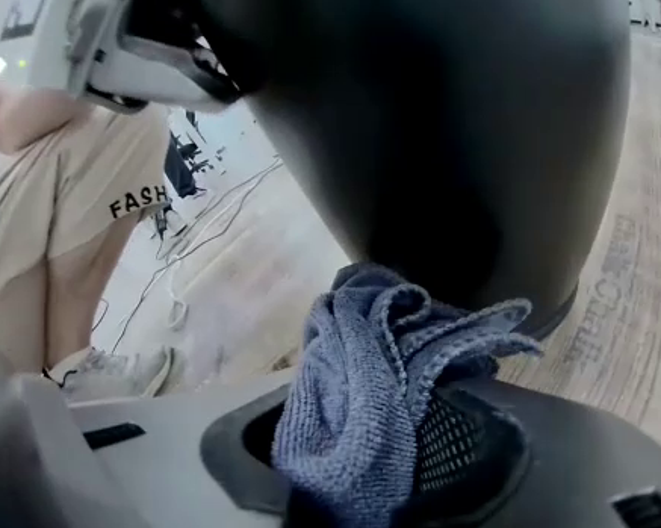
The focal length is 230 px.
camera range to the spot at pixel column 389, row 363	7.4 cm
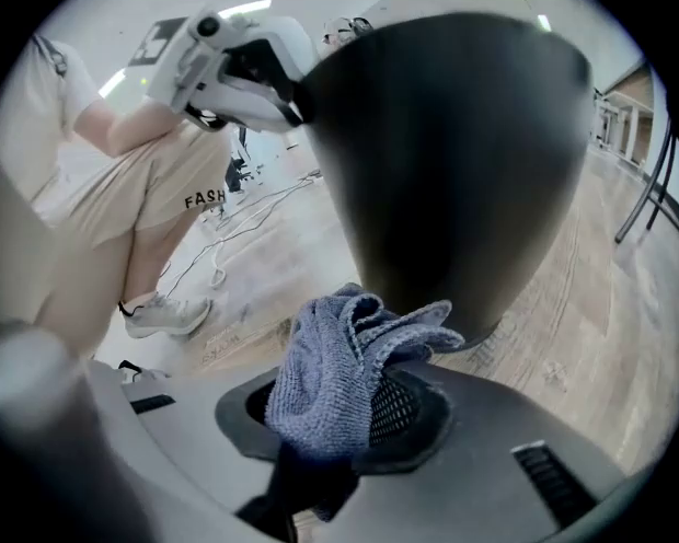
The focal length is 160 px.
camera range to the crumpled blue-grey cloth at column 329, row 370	6.4 cm
